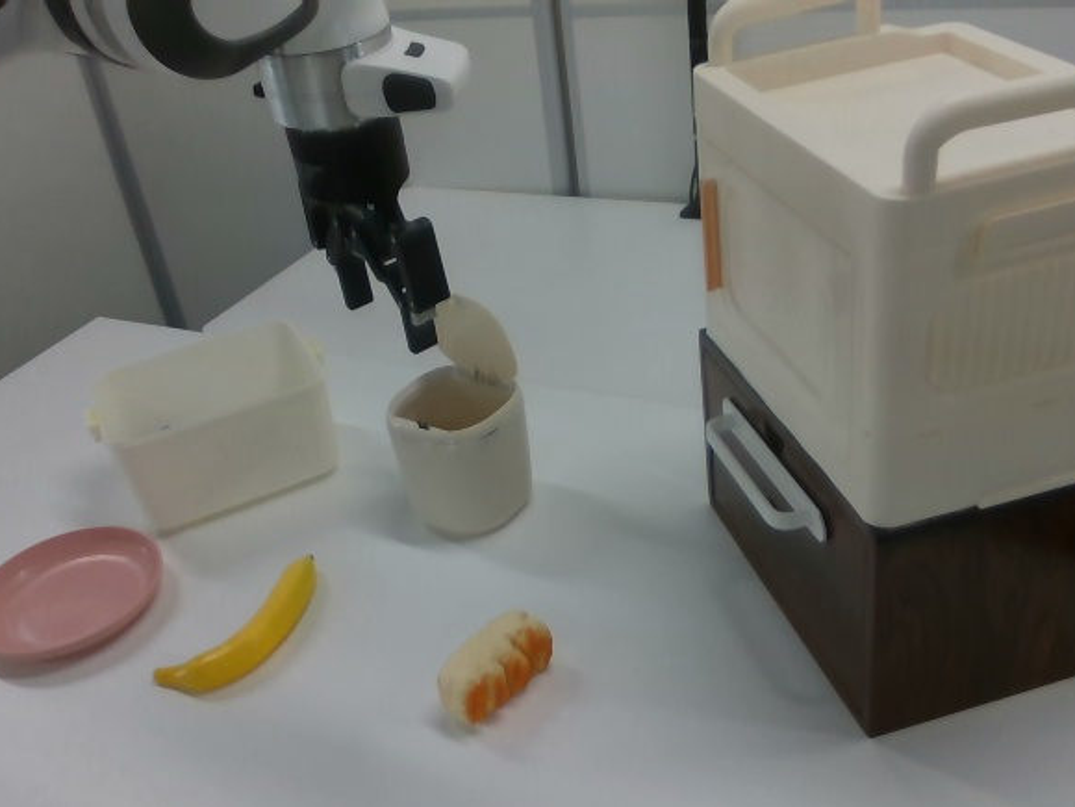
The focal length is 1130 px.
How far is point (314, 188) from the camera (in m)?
0.74
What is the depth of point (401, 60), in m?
0.69
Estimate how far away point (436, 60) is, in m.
0.70
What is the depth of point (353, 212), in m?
0.77
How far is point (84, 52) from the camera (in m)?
0.67
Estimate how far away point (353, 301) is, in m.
0.86
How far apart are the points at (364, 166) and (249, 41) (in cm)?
12.8
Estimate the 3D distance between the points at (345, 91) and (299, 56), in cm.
3.4
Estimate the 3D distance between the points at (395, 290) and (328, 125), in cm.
11.8
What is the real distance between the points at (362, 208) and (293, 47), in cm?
11.8
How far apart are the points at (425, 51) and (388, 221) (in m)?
0.11
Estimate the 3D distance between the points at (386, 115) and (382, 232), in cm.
7.6
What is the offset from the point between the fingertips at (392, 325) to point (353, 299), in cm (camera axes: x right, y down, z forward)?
-3.3, -2.2, 2.2
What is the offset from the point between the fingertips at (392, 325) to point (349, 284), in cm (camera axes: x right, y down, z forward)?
-3.4, -3.2, 1.4
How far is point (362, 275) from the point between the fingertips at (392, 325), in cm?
5.0
